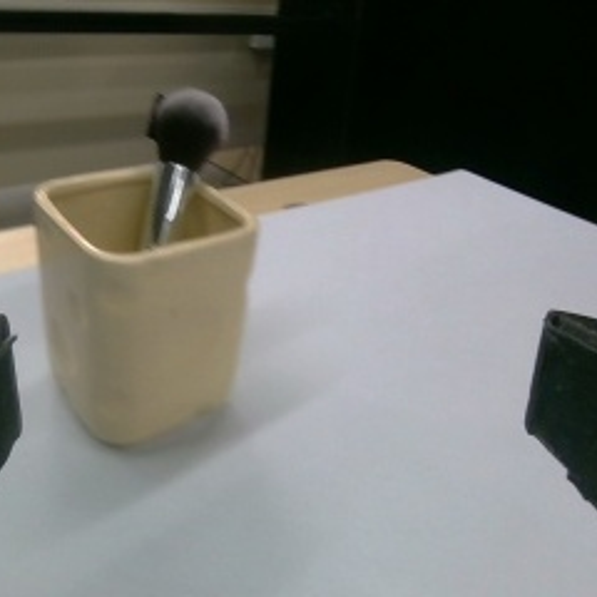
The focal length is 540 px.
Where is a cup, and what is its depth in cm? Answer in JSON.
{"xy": [143, 304], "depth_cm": 21.2}
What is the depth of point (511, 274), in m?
0.453
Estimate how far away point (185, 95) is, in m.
0.252
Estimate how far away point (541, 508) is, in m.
0.259
